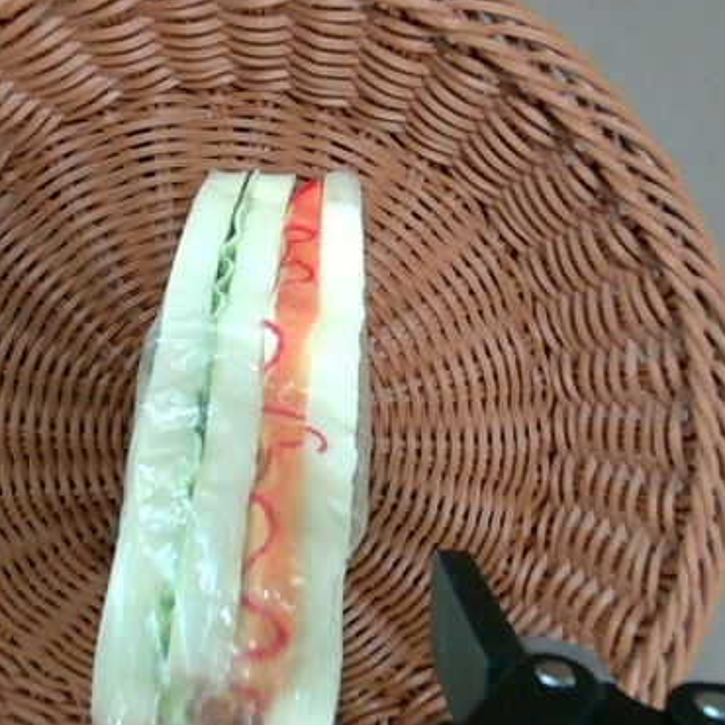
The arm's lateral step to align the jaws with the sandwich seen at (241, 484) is 0.6 cm right.
